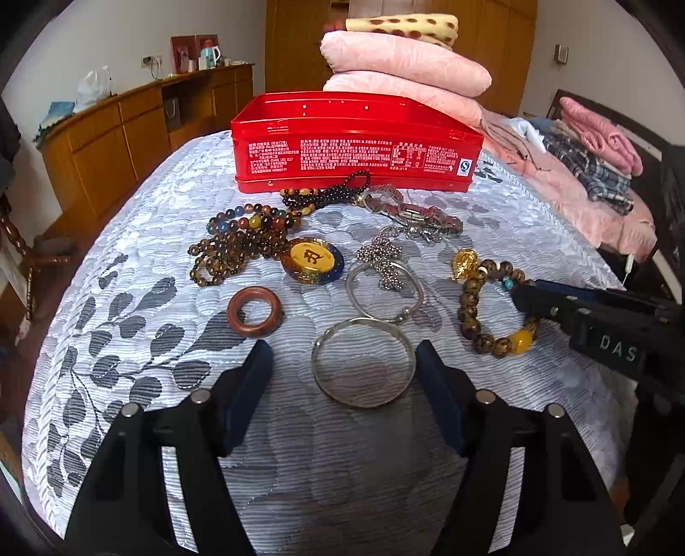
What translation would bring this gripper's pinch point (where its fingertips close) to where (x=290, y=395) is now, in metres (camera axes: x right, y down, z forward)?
(-0.023, 0.016, -0.024)

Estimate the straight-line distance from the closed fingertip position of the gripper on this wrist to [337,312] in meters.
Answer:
0.021

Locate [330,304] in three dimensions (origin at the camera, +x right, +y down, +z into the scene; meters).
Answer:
(-0.008, 0.013, 0.145)

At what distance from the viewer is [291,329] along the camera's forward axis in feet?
0.431

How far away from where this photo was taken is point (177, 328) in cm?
12.3

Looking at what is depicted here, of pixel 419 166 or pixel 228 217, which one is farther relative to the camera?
pixel 419 166

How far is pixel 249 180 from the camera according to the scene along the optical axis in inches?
8.33

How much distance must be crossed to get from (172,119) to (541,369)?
2158 mm

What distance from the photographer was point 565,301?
0.104m

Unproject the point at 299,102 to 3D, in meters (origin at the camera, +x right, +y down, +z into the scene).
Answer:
(-0.072, -0.283, 0.344)

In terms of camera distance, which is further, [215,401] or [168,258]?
[168,258]

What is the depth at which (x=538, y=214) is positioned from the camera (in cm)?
25.3

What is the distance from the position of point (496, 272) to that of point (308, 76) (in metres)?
4.113

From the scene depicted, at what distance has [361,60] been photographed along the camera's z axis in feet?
2.323

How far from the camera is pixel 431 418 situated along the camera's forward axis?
0.103 metres

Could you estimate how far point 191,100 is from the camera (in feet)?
5.165

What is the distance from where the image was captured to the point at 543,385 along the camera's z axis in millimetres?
110

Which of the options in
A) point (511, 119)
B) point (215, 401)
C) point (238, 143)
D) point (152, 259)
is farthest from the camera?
point (511, 119)

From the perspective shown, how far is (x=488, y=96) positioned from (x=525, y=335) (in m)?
3.697

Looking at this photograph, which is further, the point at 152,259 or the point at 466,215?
the point at 466,215

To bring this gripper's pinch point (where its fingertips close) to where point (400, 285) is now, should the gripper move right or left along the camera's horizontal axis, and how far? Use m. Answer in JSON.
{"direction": "right", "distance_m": 0.034}

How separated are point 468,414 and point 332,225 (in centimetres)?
16.2

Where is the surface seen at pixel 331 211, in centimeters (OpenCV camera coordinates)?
(-1.1, -5.6, 20.8)

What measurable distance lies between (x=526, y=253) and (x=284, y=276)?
202 millimetres

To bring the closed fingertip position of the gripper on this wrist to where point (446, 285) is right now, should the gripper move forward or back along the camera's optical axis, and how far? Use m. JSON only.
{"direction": "forward", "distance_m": 0.030}

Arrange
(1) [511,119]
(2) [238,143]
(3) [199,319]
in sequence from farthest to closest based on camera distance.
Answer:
(1) [511,119], (2) [238,143], (3) [199,319]

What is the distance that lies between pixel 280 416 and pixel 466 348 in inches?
3.95
